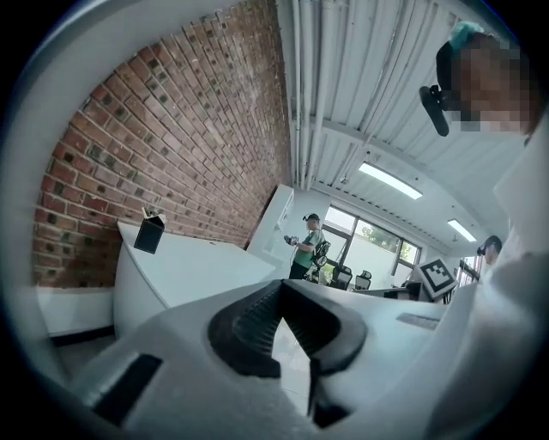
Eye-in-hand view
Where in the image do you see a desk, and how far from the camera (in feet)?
column 198, row 265, 2 ft

